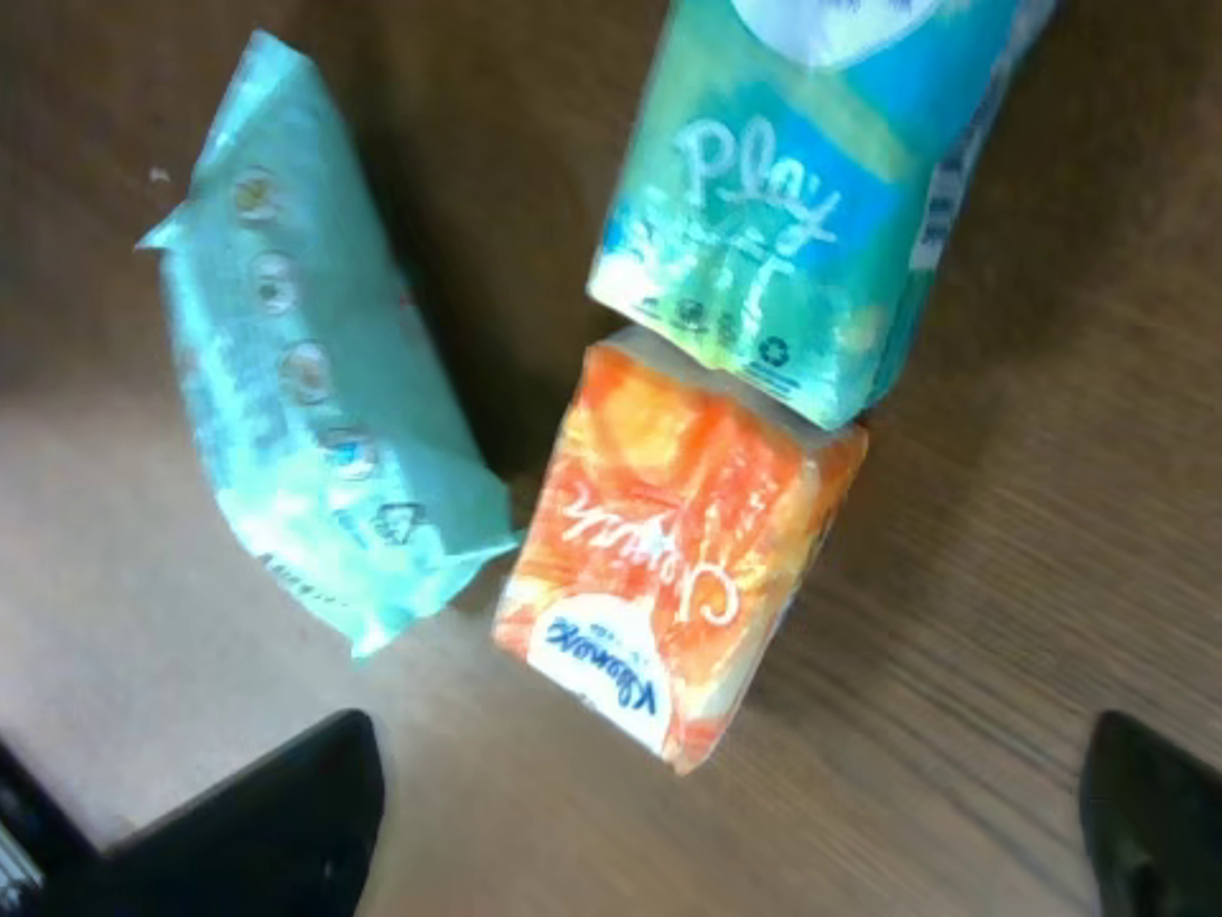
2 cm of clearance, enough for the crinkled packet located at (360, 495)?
Nope.
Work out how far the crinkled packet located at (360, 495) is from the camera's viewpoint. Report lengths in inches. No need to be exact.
Roughly 7 in.
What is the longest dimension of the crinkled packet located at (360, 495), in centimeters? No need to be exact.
Roughly 11 cm.
